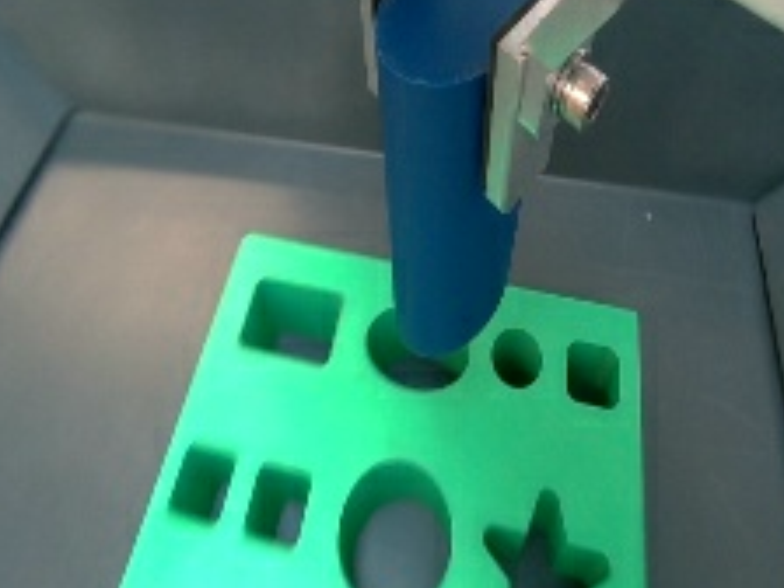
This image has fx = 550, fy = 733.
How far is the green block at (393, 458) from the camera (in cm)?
26.7
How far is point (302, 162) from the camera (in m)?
0.416
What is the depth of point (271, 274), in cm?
31.4
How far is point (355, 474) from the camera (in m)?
0.262
